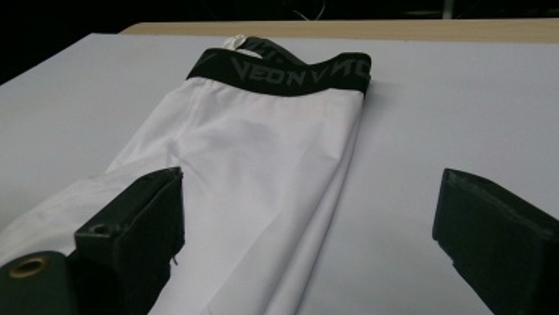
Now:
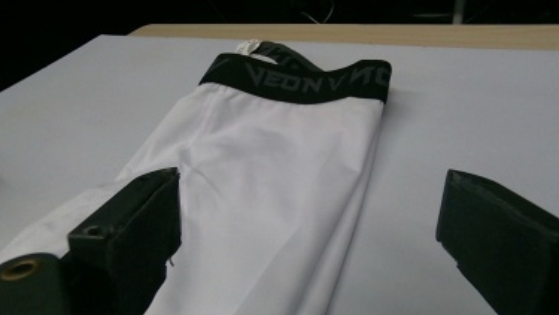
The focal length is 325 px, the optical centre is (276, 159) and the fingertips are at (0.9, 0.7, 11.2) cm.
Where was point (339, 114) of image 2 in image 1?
[321, 105]
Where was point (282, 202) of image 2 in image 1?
[265, 189]
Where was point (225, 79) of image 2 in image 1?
[212, 74]
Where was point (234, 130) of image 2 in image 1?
[221, 122]
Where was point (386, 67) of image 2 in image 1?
[366, 60]
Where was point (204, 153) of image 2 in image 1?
[192, 144]
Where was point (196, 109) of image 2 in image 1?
[183, 103]
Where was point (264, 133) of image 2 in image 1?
[249, 125]
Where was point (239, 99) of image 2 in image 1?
[225, 92]
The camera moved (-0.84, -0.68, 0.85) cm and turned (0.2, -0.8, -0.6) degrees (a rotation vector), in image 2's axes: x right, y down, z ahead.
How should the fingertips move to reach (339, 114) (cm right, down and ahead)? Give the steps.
Same point in image 1: (321, 105)
Lens distortion: small
With the camera's turn undone = (321, 105) rotated by (-0.2, 0.8, 0.6) degrees = (326, 107)
Disparity in x = 326 - 339 = -13 px
Pixels from centre = 326 - 276 = 50 px
Depth = (focal length * move right - pixels from centre * move ahead) / disparity = (325 * (-0.84) - 50 * 0.85) / (-13) = (-273 - 42.5) / (-13) = -315.5 / (-13) = 24.3 cm
Right of the camera = (x - centre x) * depth / focal length = (339 - 276) * 24.3 / 325 = 4.7 cm
Down from the camera = (y - centre y) * depth / focal length = (114 - 159) * 24.3 / 325 = -3.4 cm
Offset = (right, down, depth) - fingertips = (4.7, -3.4, 24.3) - (0.9, 0.7, 11.2) = (3.8, -4.1, 13.1) cm
Between the fingers? no
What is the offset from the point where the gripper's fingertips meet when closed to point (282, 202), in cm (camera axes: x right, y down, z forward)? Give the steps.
Same point in image 1: (265, 189)
Lens distortion: small
With the camera's turn undone = (265, 189) rotated by (-0.2, 0.8, 0.6) degrees = (269, 190)
Disparity in x = 269 - 282 = -13 px
Pixels from centre = 269 - 276 = -7 px
Depth = (focal length * move right - pixels from centre * move ahead) / disparity = (325 * (-0.84) - (-7) * 0.85) / (-13) = (-273 - (-5.95)) / (-13) = -267.05 / (-13) = 20.5 cm
Right of the camera = (x - centre x) * depth / focal length = (282 - 276) * 20.5 / 325 = 0.4 cm
Down from the camera = (y - centre y) * depth / focal length = (202 - 159) * 20.5 / 325 = 2.7 cm
Offset = (right, down, depth) - fingertips = (0.4, 2.7, 20.5) - (0.9, 0.7, 11.2) = (-0.5, 2.0, 9.3) cm
Between the fingers? no
